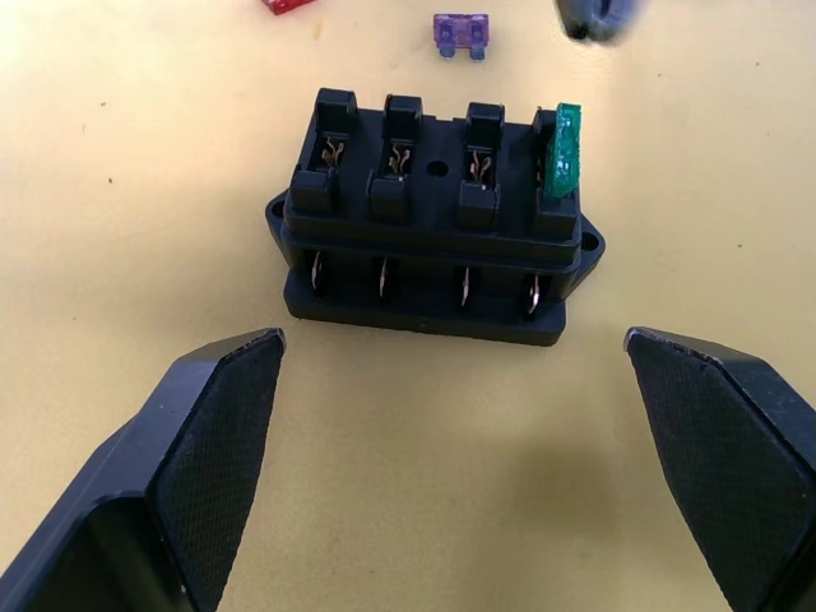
Query: Looking at the fuse box located at column 434, row 217, how wide is it (mm)? No need to be exact.
Result: 48 millimetres
Query: Please tell me the depth of the yellow mat located at column 154, row 191 as seen from the camera. I need it in mm. No need to be exact.
Result: 134 millimetres
Query: Give me a length estimate for the fuse box located at column 434, row 217. I need it in mm. No need to be exact.
Result: 79 millimetres
Query: Need depth of the green fuse located at column 564, row 151 from the camera. I need it in mm. No need to be exact.
Result: 95 millimetres
Query: If I'm looking through this camera, how far away is the purple fuse located at column 463, row 32 (mm)? No need to be exact.
Result: 160 millimetres
